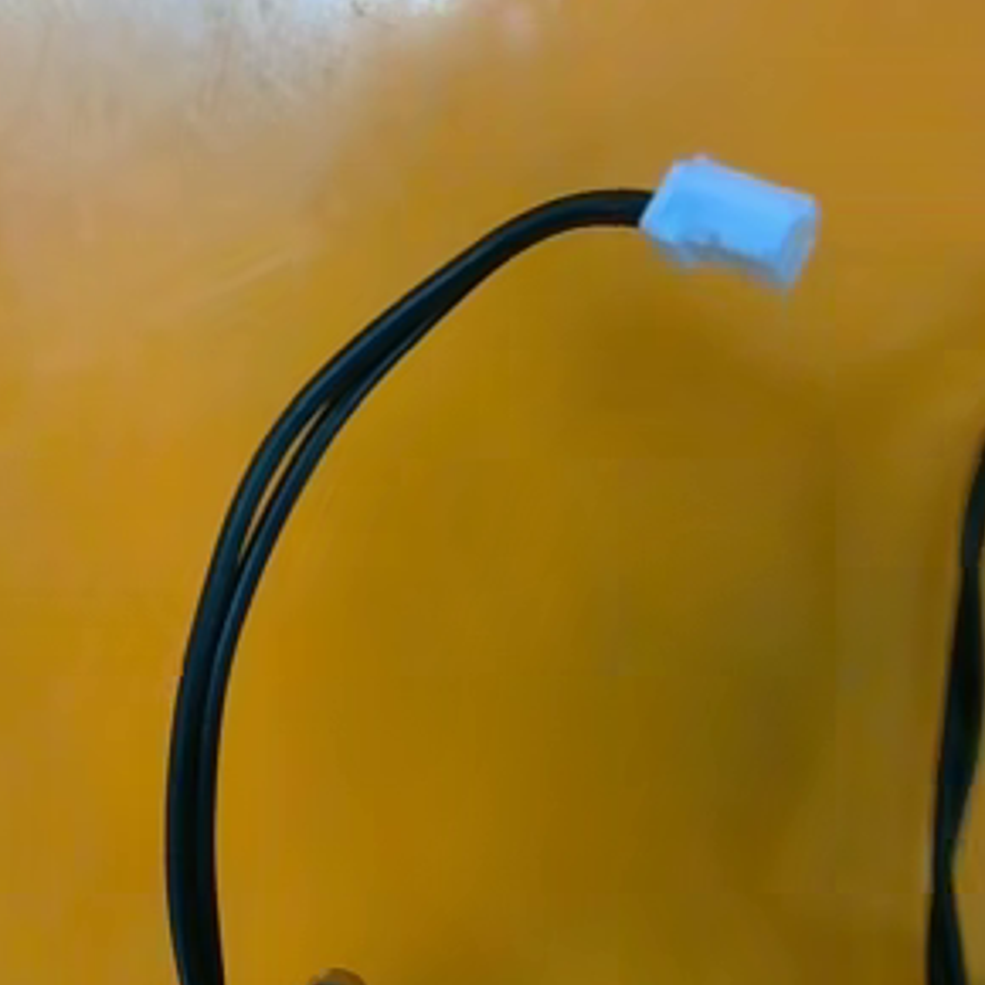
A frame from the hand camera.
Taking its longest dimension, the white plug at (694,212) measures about 15 mm.
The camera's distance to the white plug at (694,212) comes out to 111 mm.
